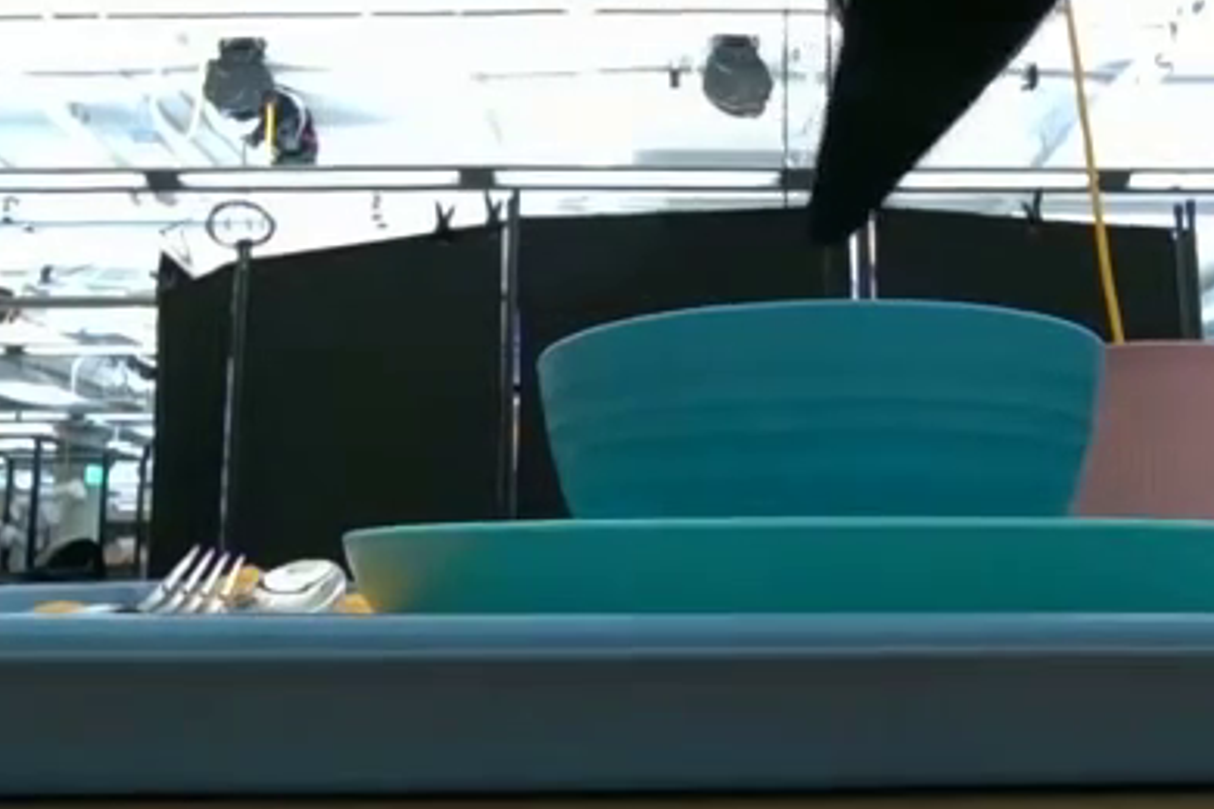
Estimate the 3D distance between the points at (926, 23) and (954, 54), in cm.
1.0
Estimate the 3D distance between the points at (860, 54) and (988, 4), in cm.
2.9
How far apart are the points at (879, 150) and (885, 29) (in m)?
0.03
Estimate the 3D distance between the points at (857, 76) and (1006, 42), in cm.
3.3
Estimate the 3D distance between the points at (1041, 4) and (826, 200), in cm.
6.2
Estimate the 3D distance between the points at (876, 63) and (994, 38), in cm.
2.6
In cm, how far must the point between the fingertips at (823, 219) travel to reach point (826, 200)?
0.7
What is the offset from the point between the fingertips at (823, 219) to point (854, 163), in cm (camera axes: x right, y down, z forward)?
0.5, -1.1, -1.2
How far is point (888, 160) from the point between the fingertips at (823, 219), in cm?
2.2
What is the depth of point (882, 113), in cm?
24.0
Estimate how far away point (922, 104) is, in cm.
23.7
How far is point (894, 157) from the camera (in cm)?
24.3
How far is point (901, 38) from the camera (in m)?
0.24
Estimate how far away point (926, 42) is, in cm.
23.4
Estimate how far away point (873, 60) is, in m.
0.24
